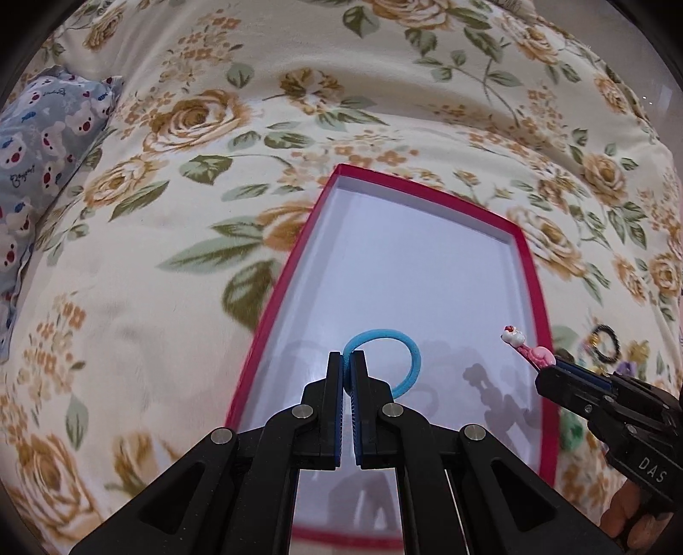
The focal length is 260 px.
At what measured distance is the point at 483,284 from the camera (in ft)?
0.720

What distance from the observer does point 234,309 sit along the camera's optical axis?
17.0cm

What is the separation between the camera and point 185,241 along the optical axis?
202 millimetres

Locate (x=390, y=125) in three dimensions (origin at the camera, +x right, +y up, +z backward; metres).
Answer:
(0.069, 0.257, -0.342)

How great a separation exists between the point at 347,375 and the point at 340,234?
142mm

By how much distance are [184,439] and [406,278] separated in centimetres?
20.2

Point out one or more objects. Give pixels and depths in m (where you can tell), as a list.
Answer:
- clip (527, 348): 0.131 m
- shallow red-rimmed box (491, 284): 0.221 m
- blue hair tie (407, 348)

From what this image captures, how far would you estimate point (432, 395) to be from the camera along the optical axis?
160 mm

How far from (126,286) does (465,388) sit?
0.290 m

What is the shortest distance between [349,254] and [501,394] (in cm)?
16.6

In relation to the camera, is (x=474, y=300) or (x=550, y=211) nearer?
(x=474, y=300)

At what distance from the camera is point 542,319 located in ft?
0.595

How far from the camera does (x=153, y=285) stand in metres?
0.176

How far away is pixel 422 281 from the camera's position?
0.209 metres

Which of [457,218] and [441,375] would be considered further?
[457,218]

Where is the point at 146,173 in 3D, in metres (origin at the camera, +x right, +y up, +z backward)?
(-0.283, 0.168, -0.263)

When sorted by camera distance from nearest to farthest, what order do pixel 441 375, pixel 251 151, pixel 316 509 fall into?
pixel 316 509
pixel 441 375
pixel 251 151

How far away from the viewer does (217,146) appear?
294mm
